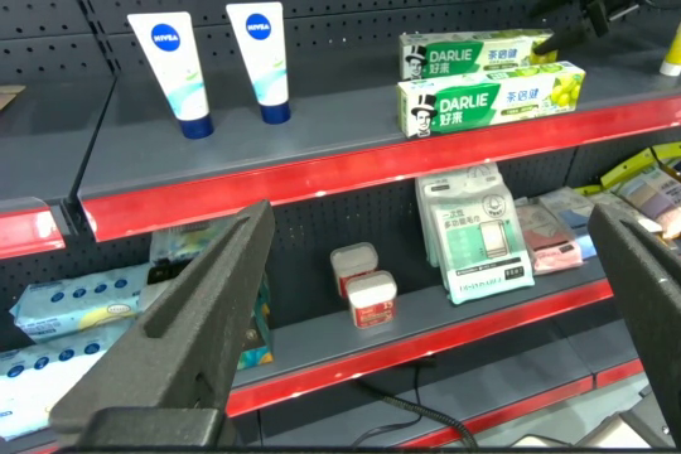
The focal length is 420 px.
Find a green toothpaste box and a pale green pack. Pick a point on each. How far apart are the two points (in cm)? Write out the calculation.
Green toothpaste box: pixel (458, 102), depth ≈ 45.5 cm
Pale green pack: pixel (486, 269), depth ≈ 81.6 cm
Gap across the image ≈ 23.9 cm
Depth gap = 81.6 − 45.5 = 36.1 cm
Straight-line distance = √(gap across the image² + depth gap²) = √(23.9² + 36.1²) = 43.3 cm
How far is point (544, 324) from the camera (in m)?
1.230
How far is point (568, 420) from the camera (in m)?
1.156
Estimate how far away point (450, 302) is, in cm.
83.2
